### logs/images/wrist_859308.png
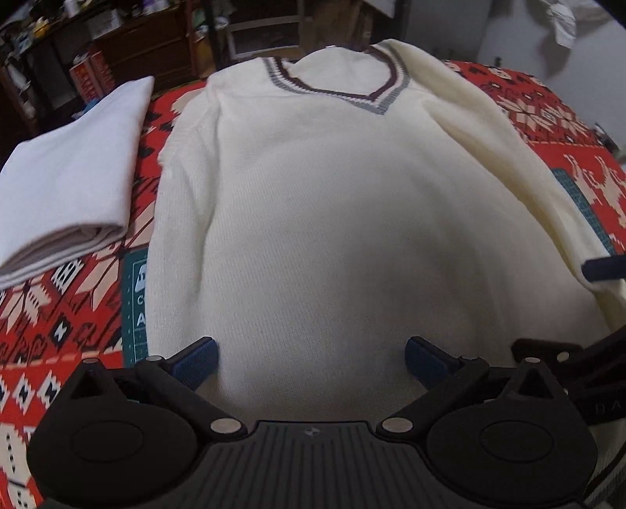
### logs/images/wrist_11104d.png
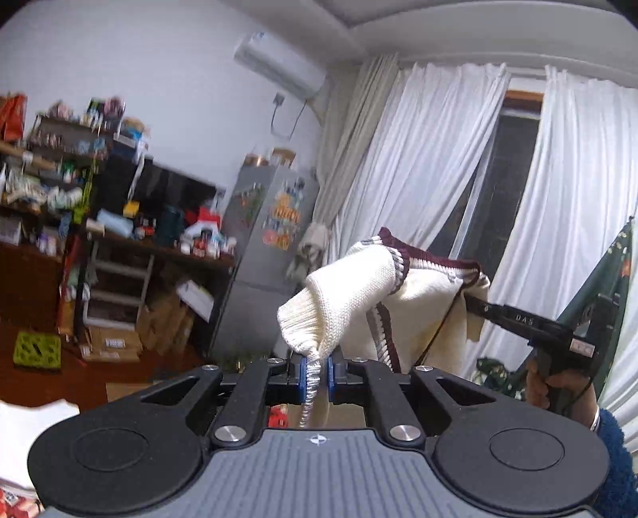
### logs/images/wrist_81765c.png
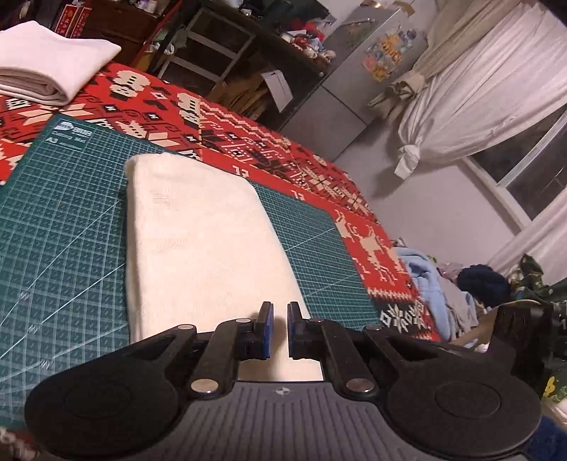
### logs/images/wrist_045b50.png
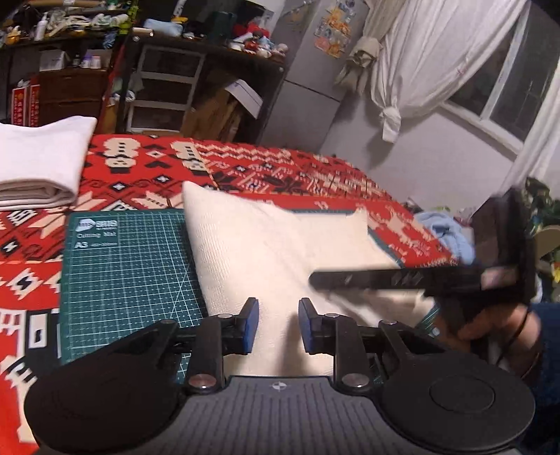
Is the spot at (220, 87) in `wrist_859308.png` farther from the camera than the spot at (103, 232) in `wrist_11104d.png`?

No

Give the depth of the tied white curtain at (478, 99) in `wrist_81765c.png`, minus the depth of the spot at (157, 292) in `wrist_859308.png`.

87.0cm

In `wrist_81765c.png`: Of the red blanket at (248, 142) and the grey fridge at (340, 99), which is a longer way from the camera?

The grey fridge

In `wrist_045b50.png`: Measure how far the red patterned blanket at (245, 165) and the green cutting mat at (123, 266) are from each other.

Approximately 32.8cm

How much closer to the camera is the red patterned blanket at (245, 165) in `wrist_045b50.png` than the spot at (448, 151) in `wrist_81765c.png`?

72.1cm

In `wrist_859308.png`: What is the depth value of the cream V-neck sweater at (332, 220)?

Approximately 19.1cm

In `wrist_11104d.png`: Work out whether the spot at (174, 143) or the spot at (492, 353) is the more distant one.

The spot at (174, 143)

